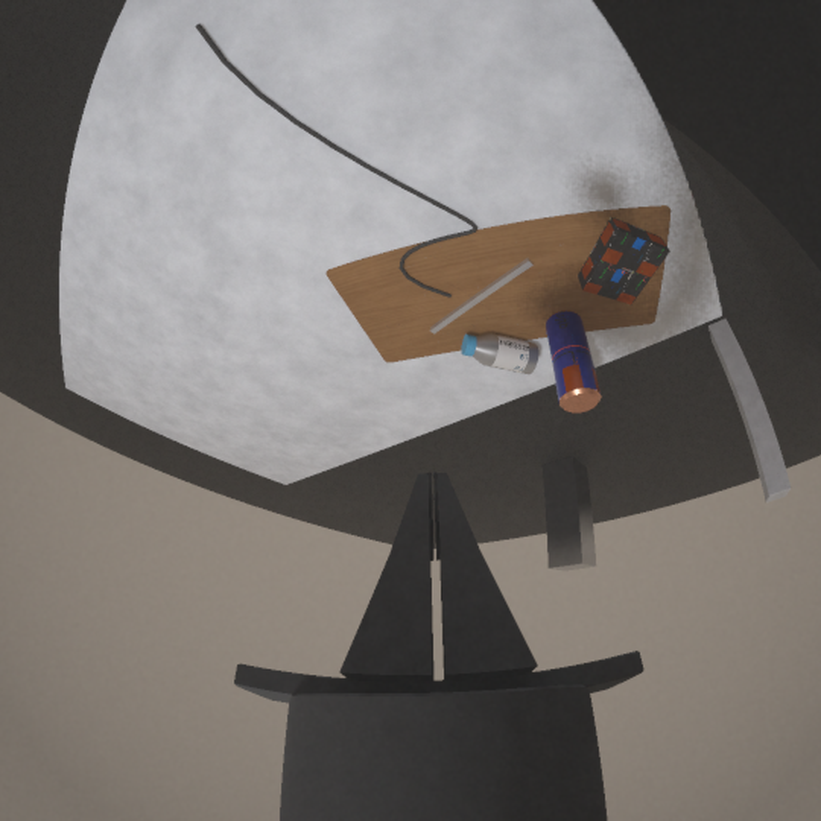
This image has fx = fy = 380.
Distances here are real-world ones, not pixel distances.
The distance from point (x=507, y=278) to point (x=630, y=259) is 15.0 cm.
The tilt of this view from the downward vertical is 60 degrees.
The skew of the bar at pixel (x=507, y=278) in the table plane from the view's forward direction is 36 degrees.
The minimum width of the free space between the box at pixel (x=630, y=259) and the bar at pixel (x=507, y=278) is 6.2 cm.
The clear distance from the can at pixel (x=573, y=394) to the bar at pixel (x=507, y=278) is 8.8 cm.
